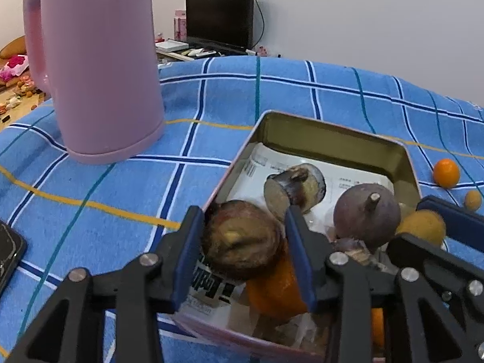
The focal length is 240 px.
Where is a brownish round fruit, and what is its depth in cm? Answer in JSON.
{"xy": [242, 243], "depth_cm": 9.6}
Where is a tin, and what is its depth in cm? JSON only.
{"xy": [334, 133], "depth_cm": 23.0}
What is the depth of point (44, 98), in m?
1.157
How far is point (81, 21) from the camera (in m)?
0.156
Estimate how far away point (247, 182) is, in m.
0.212
